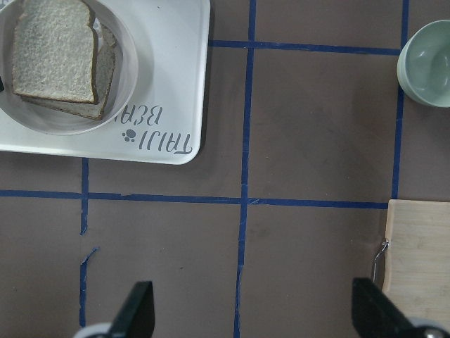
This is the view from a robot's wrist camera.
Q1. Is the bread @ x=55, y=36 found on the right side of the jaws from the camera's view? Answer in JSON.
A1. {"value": false}

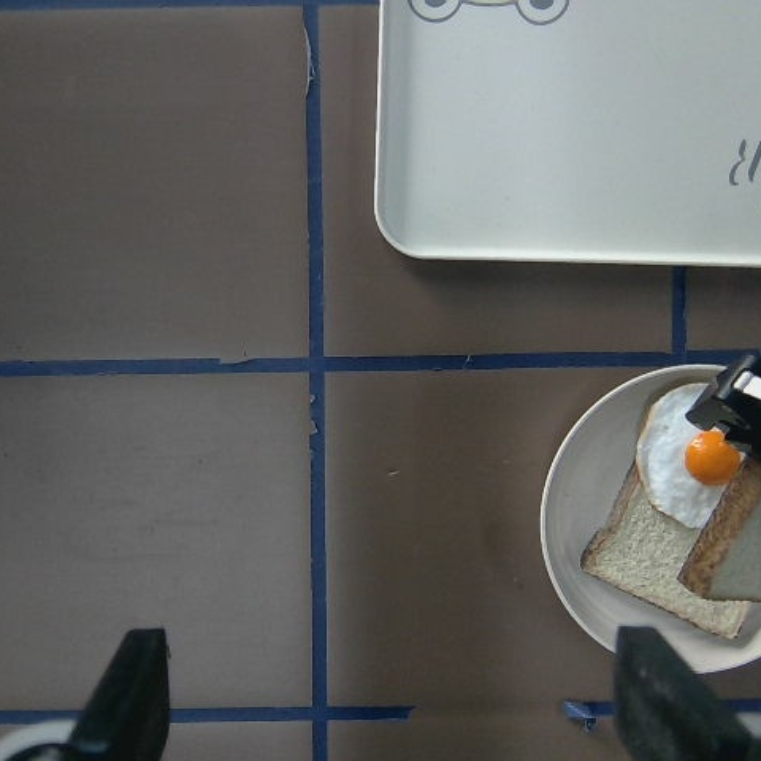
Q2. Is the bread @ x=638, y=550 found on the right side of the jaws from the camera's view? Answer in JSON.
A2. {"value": true}

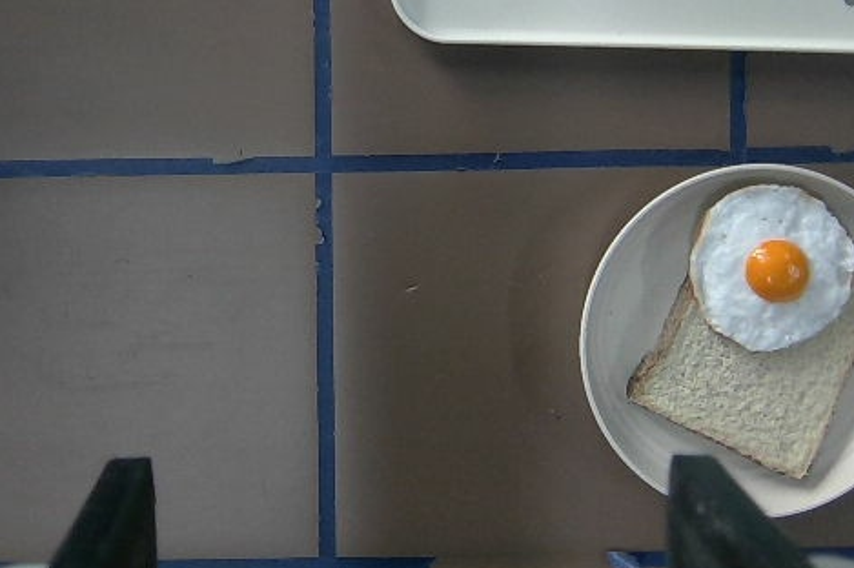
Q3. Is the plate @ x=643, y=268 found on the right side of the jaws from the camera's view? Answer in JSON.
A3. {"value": true}

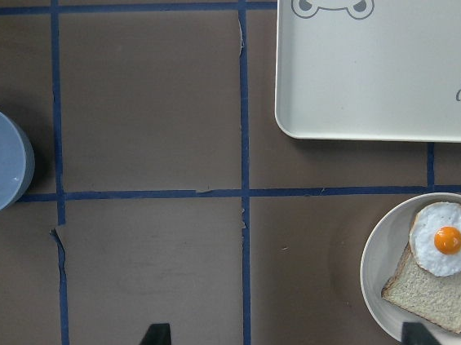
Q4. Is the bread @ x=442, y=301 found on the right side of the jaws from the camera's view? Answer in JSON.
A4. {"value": true}

